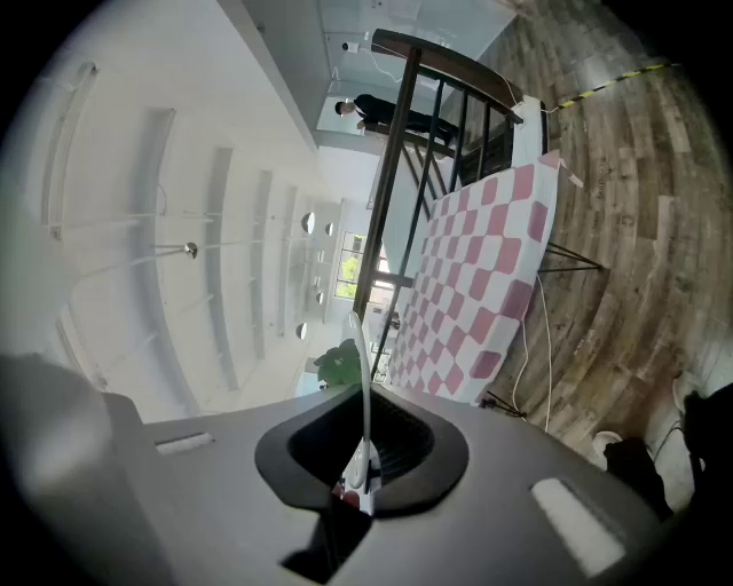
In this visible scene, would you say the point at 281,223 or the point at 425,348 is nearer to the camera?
the point at 425,348

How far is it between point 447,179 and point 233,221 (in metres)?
3.878

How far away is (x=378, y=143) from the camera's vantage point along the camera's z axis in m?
2.664

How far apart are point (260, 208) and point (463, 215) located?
455.2 cm

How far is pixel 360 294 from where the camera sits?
39.27 inches

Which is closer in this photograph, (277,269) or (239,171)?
(239,171)

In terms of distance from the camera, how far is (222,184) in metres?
2.206

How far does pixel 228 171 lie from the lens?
216.4cm

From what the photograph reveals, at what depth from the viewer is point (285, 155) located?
8.308 feet

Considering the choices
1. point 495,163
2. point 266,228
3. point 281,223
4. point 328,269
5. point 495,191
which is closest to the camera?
point 495,191

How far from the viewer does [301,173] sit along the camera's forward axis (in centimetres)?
339.3

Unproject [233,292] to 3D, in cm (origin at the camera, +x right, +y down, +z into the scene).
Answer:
(-294.6, -9.2, 327.5)

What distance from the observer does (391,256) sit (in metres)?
2.363

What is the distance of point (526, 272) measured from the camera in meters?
0.297

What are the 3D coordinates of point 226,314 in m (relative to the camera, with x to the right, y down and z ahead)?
(-3.024, 0.379, 3.131)

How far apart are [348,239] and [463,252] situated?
6037 mm

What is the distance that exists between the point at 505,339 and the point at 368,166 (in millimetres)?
4030

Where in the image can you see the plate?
(362, 377)
